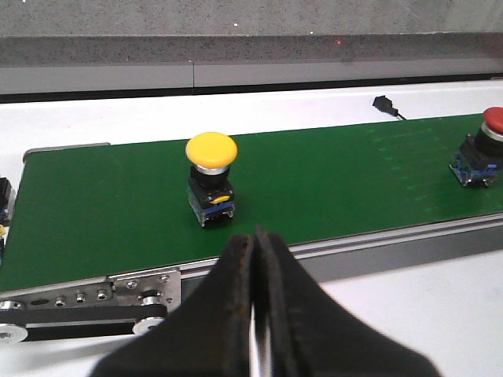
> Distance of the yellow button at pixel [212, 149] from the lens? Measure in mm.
It's 291 mm away.
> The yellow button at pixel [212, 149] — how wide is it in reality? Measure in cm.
About 3.9 cm, judging by the image.
